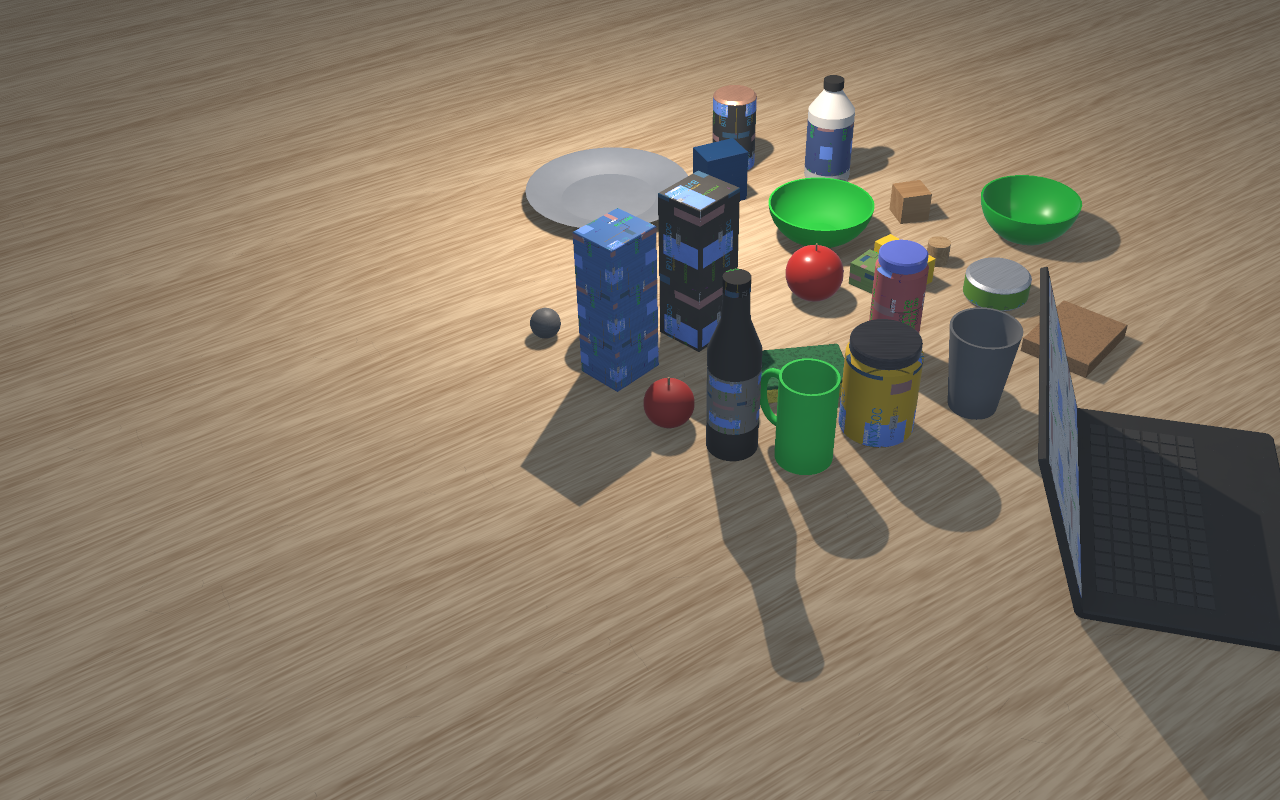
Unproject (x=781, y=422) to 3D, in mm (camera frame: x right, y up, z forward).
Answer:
(156, -25, 1365)

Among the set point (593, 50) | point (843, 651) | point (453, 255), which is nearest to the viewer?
point (843, 651)

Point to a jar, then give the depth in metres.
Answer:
(881, 383), 1.358 metres

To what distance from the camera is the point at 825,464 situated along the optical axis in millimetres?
1391

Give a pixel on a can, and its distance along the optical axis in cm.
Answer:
(997, 284), 161.4 cm

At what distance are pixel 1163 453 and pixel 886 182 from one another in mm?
679

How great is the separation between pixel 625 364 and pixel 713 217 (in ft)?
0.672

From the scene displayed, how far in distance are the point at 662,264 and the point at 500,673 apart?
579 mm

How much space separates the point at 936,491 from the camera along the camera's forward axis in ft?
4.478

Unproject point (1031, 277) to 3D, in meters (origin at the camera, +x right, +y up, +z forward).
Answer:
(0.515, 0.161, 1.632)

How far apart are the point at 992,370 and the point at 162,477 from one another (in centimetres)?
95.1

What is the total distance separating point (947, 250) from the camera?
1.699 meters

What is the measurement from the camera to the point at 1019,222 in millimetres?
1692

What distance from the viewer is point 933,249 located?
1.699 meters

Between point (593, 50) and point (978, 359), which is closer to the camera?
point (978, 359)

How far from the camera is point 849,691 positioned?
115.8cm

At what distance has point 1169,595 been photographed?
122.3 centimetres

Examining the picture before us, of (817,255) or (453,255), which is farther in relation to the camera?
(453,255)

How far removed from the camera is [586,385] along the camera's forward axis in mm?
1526
